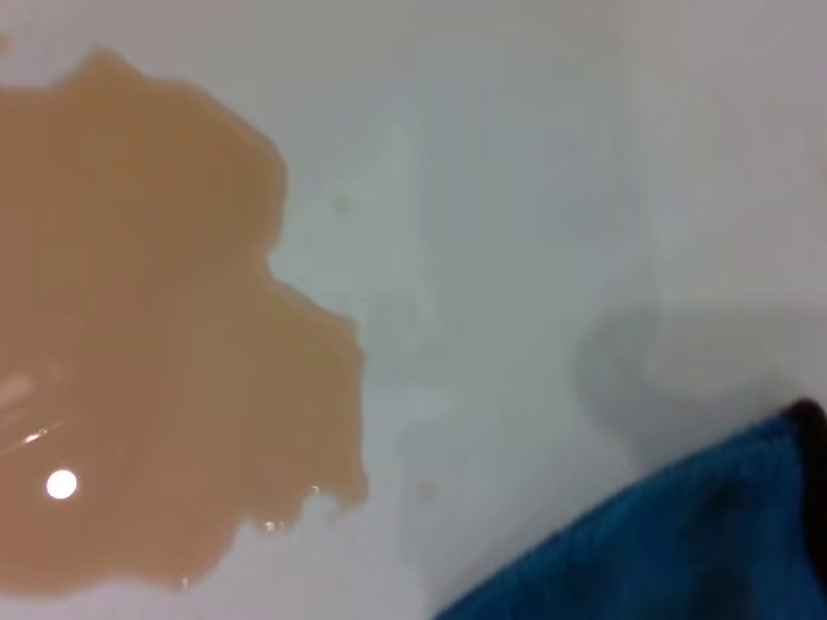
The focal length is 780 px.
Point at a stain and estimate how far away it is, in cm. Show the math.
Position in the image: (144, 336)
Edges: (182, 84), (182, 579)
Apparent size = 579 - 84 = 495 px
Physical size ≈ 11.5 cm
Depth = focal length · physical size / apparent size = 780 · 11.5 / 495 = 18.1 cm
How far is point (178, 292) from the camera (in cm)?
18.3
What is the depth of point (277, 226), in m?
0.188
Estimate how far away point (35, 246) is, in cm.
18.1
